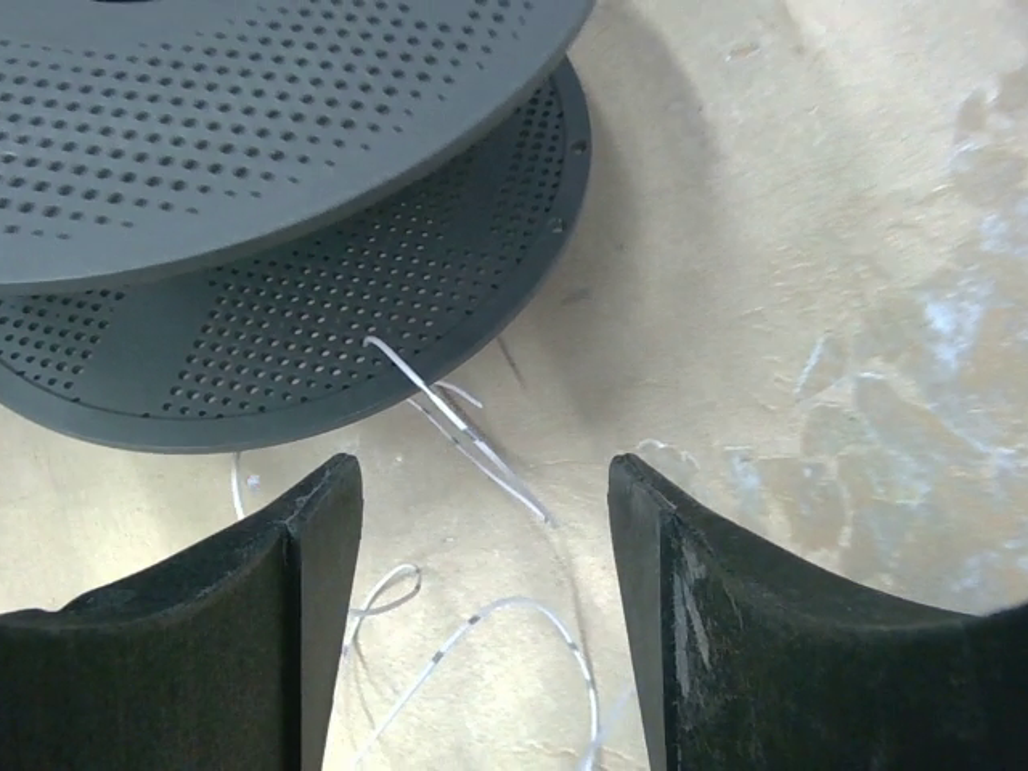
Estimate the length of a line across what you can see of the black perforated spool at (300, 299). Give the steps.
Real size ≈ 15.1 cm
Edge pixels: (5, 404), (580, 200)
Size in pixels = sqrt((580 - 5)^2 + (404 - 200)^2) = 610 px
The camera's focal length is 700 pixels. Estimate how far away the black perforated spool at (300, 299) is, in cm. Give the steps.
Depth = focal length * real size / size in pixels = 700 * 15.1 / 610 = 17.3 cm
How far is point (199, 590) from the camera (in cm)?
7.7
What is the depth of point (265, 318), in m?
0.17
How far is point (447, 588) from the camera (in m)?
0.23
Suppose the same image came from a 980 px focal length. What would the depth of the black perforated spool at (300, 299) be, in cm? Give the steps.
Depth = focal length * real size / size in pixels = 980 * 15.1 / 610 = 24.3 cm
